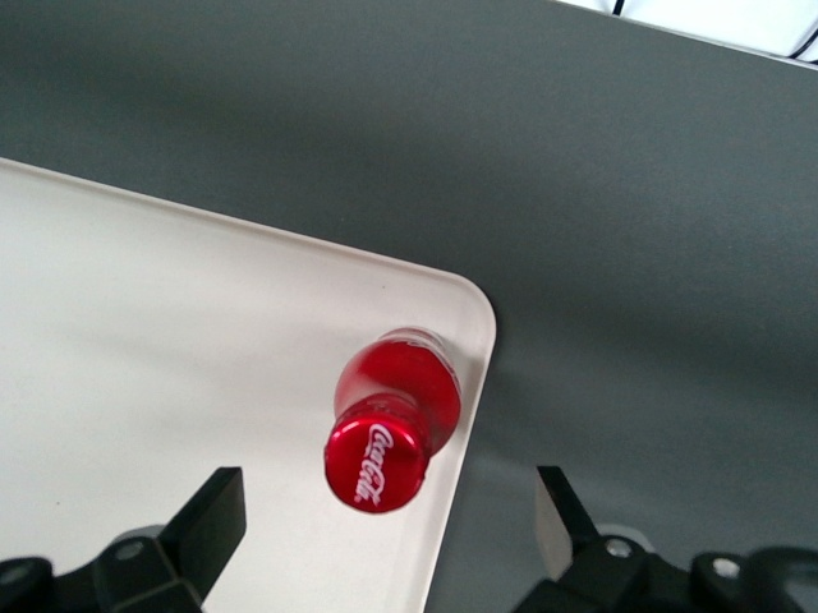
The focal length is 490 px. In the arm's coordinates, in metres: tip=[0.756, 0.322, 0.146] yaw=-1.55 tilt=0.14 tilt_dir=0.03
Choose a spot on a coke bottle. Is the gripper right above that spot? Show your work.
Coke bottle: pixel (390, 428)
Spot straight below the gripper: (384, 476)
Offset right in the image ≈ 0.004 m
Offset up in the image ≈ 0.021 m
Image right, in the arm's axes = (cos(yaw), sin(yaw)) = (cos(-1.55), sin(-1.55)) = (0.021, -1.000)
Image up, in the arm's axes = (-sin(yaw), cos(yaw)) = (1.000, 0.021)
Move = offset right × image right + offset up × image up = 0.004 × (0.021, -1.000) + 0.021 × (1.000, 0.021) = (0.021, -0.004) m
Goal = tip + move = (0.756, 0.322) + (0.021, -0.004) = (0.777, 0.318) m
Length of the move = √(0.021² + (-0.004)²) = 0.021 m
Lined up (within 0.02 m)? 0.021 ≥ 0.02, so no
